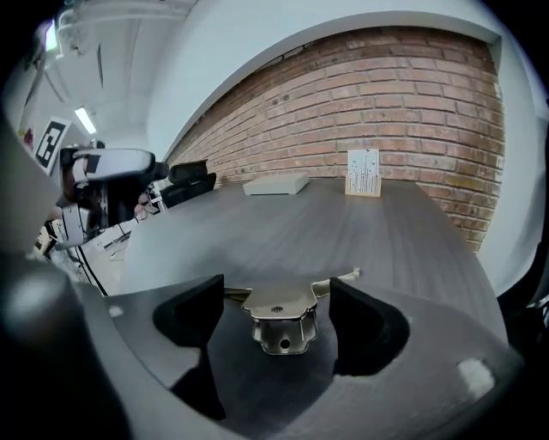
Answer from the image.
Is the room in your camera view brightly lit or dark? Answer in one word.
Bright
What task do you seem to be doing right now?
Gripping a small metal part
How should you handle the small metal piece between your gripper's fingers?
Hold it with a steady, firm grip on its sides so it doesn't slip or twist.
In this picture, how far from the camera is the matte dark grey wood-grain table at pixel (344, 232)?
Approximately 0.209 meters.
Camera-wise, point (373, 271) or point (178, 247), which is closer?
Point (373, 271) is in front.
